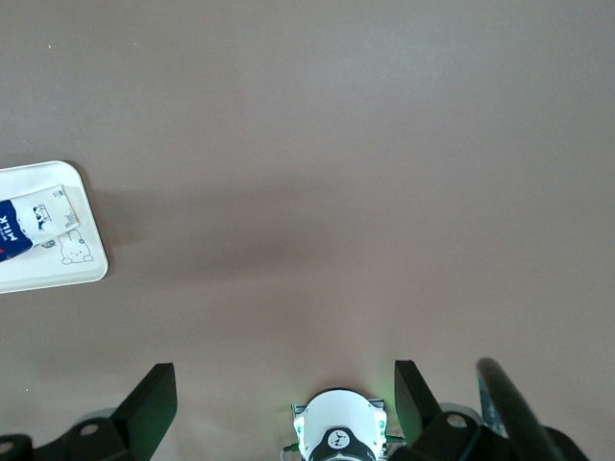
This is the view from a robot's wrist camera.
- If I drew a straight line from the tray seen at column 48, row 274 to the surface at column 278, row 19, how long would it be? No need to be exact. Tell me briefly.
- Around 602 millimetres.
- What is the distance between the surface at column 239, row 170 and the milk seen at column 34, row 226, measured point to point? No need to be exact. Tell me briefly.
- Best guess: 319 millimetres.
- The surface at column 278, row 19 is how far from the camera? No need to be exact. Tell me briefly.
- Close to 549 millimetres.
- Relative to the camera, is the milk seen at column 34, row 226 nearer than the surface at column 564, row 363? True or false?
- True
